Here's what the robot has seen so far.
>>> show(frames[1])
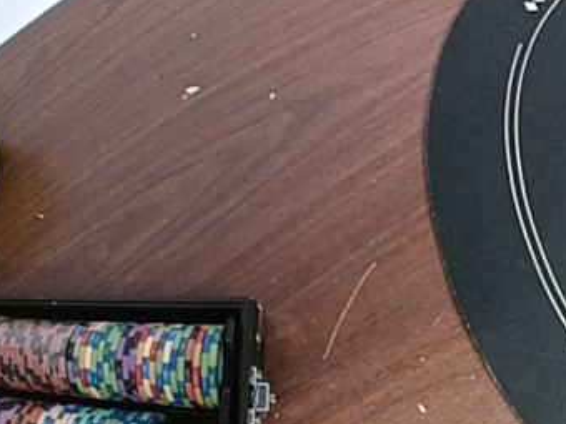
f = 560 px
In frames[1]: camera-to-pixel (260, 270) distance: 29.6 centimetres.
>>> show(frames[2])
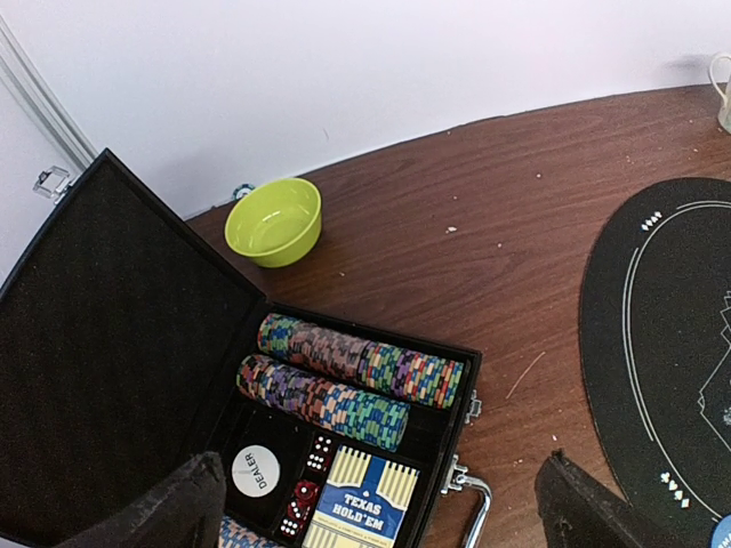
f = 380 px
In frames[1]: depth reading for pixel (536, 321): 24.9 centimetres.
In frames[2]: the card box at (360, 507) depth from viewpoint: 25.3 centimetres.
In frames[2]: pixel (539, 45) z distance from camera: 42.7 centimetres.
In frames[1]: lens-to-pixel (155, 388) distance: 24.2 centimetres.
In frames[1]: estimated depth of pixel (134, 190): 33.5 centimetres.
